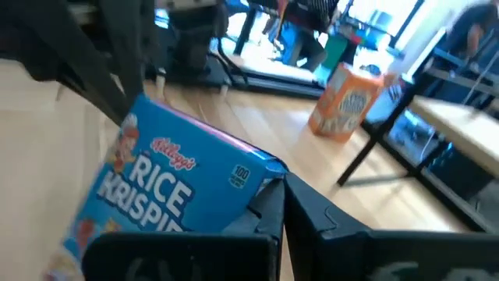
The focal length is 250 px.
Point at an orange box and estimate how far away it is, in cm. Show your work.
Position in the image: (351, 94)
Endpoints: (326, 136), (364, 70)
Apparent size = √((364 - 326)² + (136 - 70)²) = 76 px
True size ≈ 12.4 cm
Distance from the camera = focal length · true size / apparent size = 250 · 12.4 / 76 = 40.8 cm
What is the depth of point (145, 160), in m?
0.105
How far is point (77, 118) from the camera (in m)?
0.273
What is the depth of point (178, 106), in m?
0.360
